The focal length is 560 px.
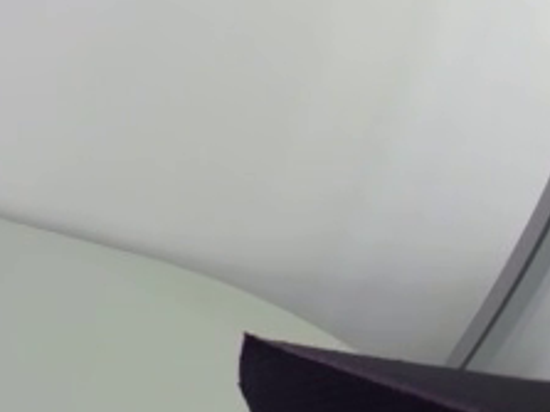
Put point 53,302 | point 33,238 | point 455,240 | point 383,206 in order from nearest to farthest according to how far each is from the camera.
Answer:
point 53,302
point 33,238
point 383,206
point 455,240

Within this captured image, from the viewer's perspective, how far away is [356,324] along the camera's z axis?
94.4 cm

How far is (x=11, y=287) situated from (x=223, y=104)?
352mm

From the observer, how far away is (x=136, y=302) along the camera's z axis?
0.651 metres

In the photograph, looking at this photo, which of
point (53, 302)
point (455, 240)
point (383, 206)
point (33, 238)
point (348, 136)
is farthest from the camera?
point (455, 240)

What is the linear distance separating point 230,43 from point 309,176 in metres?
0.220

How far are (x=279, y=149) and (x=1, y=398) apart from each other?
19.16 inches

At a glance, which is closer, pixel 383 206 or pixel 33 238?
pixel 33 238

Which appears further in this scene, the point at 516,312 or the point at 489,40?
the point at 489,40

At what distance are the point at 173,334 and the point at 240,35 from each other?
373 mm

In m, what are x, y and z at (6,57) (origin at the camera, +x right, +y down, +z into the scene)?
(-0.321, -0.186, 0.614)

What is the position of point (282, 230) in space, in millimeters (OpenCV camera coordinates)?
(11, 35, 824)

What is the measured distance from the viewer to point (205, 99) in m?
0.712

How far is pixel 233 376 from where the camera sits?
1.983 feet

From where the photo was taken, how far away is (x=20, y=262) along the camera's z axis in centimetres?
61.3

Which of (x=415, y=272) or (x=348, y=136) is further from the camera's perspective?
(x=415, y=272)

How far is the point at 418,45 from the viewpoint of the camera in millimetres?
765

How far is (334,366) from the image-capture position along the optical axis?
8.1cm

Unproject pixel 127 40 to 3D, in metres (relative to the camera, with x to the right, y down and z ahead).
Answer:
(-0.173, -0.204, 0.651)

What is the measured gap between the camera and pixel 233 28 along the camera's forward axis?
68.3 cm

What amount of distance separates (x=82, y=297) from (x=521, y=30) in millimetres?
756

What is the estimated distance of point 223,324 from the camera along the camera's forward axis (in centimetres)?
69.0

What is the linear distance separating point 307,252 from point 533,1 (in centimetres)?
54.6
